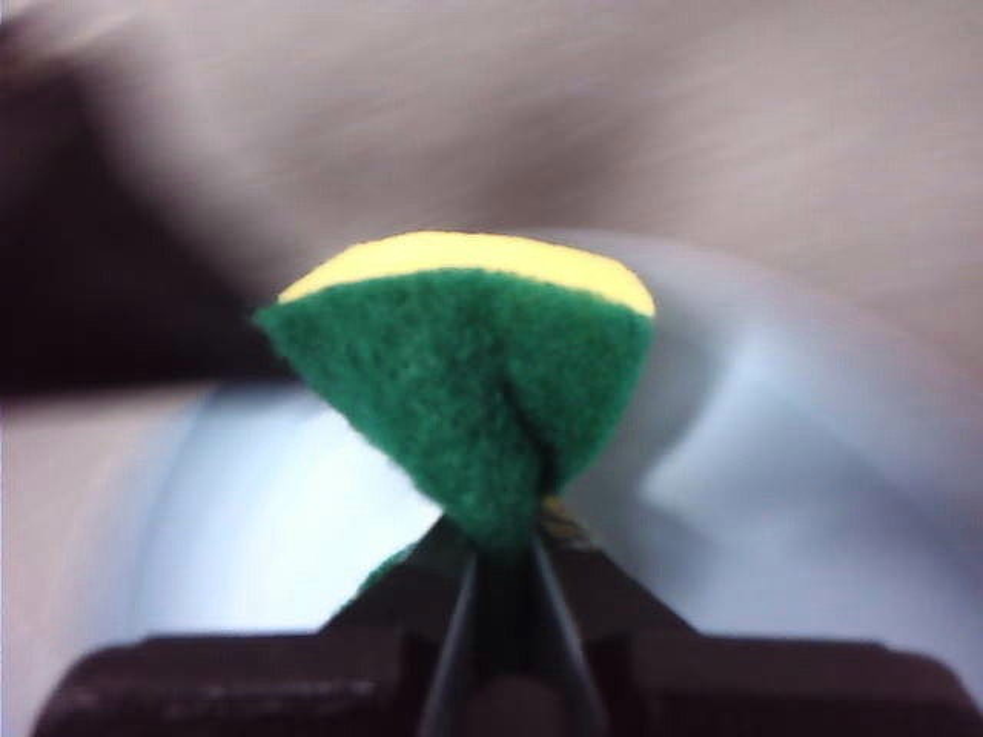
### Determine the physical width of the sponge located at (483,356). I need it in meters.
~0.050 meters

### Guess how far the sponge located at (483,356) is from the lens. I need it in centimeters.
~10.3 centimeters

